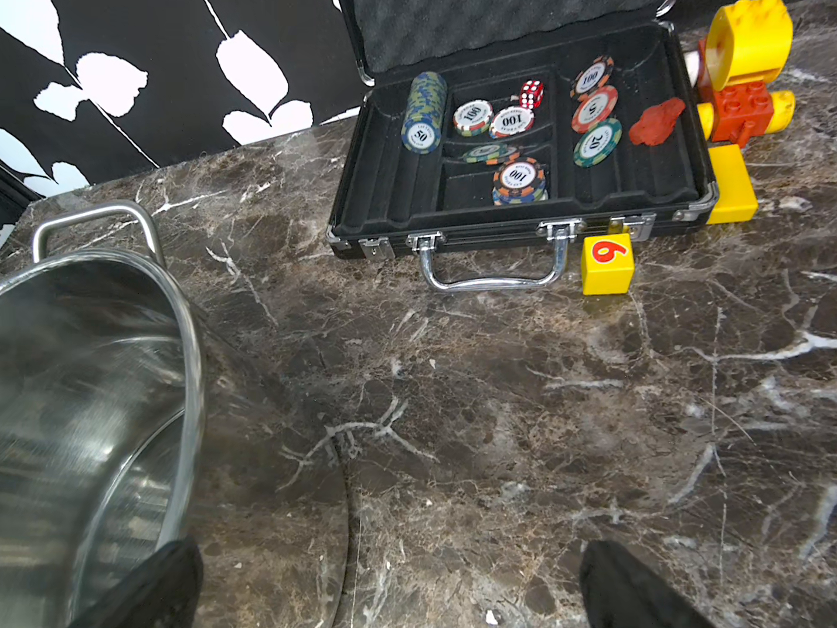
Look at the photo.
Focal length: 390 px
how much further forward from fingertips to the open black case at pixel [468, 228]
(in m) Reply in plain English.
Looks like 0.242 meters.
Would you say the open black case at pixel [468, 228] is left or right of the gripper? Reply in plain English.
Easy: right.
